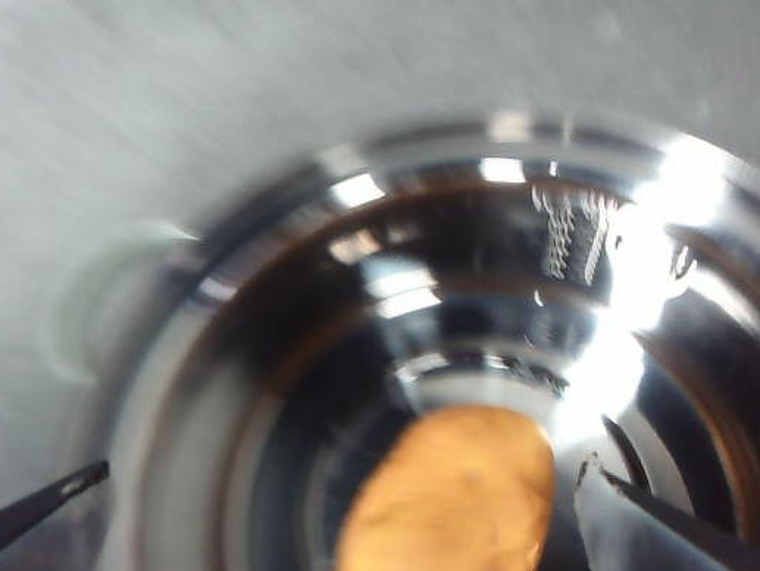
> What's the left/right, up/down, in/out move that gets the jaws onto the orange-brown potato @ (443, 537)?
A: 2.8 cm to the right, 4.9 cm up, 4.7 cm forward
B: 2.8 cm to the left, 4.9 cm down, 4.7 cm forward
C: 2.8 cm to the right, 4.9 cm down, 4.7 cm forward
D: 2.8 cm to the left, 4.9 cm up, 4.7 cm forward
C: 2.8 cm to the right, 4.9 cm down, 4.7 cm forward
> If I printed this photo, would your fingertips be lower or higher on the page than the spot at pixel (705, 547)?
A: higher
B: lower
A: higher
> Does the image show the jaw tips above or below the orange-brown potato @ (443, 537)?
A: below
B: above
B: above
